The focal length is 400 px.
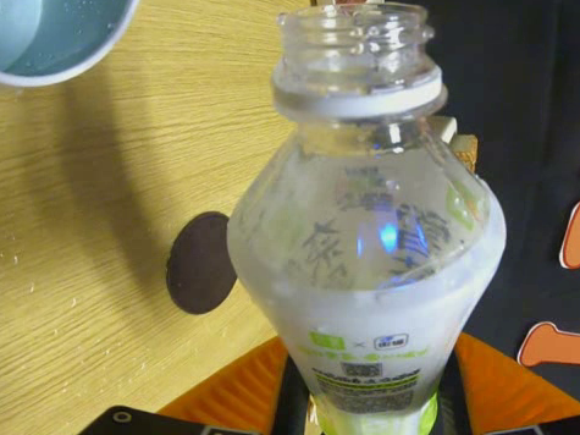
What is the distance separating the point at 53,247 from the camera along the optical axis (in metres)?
0.229

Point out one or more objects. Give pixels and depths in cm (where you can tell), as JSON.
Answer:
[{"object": "uncapped clear plastic bottle", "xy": [366, 224]}, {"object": "wooden bench", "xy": [73, 224], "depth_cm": 24.0}]

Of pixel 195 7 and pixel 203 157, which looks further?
pixel 203 157

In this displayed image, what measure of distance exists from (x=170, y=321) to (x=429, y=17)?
624mm

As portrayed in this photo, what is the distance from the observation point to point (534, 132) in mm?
538

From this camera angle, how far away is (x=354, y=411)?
116 millimetres

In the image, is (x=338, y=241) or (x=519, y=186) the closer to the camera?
(x=338, y=241)

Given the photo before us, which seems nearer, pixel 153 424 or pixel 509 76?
pixel 153 424

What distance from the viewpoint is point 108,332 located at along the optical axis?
0.274 m

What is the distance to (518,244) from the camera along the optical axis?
614 mm

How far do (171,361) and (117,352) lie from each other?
0.063 meters

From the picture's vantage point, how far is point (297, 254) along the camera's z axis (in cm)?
7.8

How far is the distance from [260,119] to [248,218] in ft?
1.127

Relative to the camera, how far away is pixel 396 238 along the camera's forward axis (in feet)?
0.238

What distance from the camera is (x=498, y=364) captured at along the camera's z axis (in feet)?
0.350

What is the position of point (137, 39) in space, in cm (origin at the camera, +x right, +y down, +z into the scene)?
(-11.9, -14.0, 25.1)

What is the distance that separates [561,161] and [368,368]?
2.033ft

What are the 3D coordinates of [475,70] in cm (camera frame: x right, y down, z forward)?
(29.2, -27.0, 55.1)
